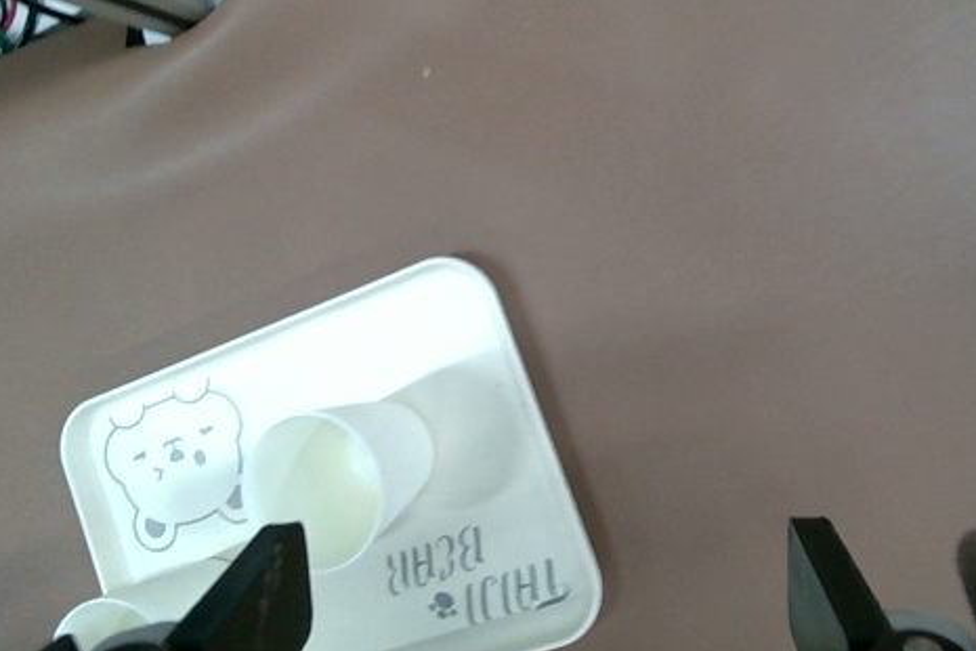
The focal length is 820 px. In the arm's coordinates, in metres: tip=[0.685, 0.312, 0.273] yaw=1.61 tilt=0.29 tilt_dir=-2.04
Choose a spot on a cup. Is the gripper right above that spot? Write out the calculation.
Cup: pixel (332, 469)
Where the gripper would land: (705, 359)
Offset right in the image ≈ -0.203 m
Offset up in the image ≈ -0.061 m
Image right, in the arm's axes = (cos(yaw), sin(yaw)) = (cos(1.61), sin(1.61)) = (-0.039, 0.999)
Image up, in the arm's axes = (-sin(yaw), cos(yaw)) = (-0.999, -0.039)
Move = offset right × image right + offset up × image up = -0.203 × (-0.039, 0.999) + (-0.061) × (-0.999, -0.039) = (0.069, -0.200) m
New position = tip + move = (0.685, 0.312) + (0.069, -0.200) = (0.754, 0.112) m
Distance to move = √(0.069² + (-0.200)²) = 0.212 m
Lined up (within 0.02 m)? 0.212 ≥ 0.02, so no
